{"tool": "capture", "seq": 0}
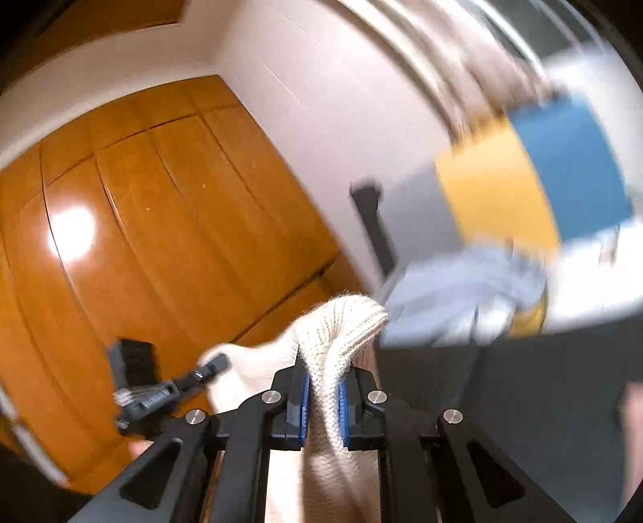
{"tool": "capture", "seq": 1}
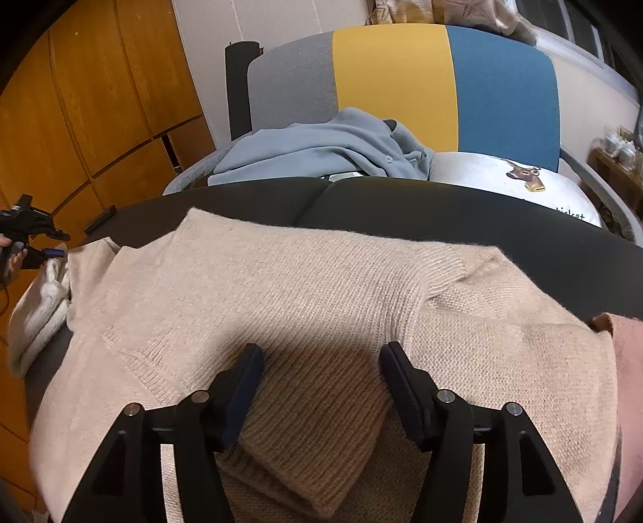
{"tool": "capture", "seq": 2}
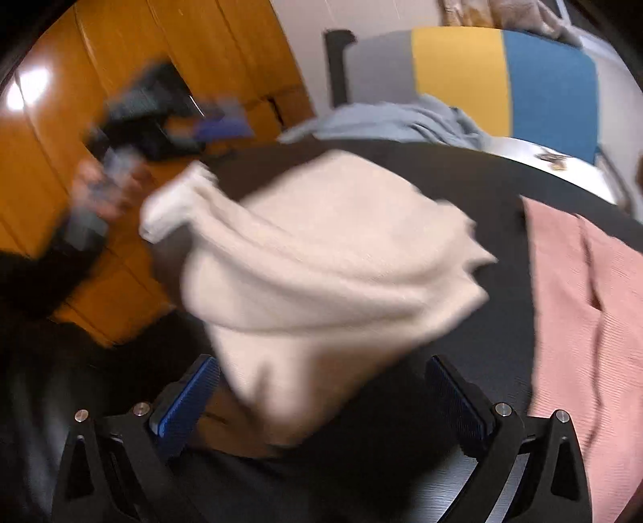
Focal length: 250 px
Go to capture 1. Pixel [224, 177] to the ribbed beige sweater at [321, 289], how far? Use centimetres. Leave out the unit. 63.0
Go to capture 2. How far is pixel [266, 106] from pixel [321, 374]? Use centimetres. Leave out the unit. 157.2
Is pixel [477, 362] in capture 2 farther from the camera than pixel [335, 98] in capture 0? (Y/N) N
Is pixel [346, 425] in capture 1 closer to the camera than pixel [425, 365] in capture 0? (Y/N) Y
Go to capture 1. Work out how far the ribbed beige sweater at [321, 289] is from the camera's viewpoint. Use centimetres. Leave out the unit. 14.3
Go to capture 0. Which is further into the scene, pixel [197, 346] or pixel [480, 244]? pixel [197, 346]
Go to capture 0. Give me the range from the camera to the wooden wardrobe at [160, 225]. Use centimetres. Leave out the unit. 106.2
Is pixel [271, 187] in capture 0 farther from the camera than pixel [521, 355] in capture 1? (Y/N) Y
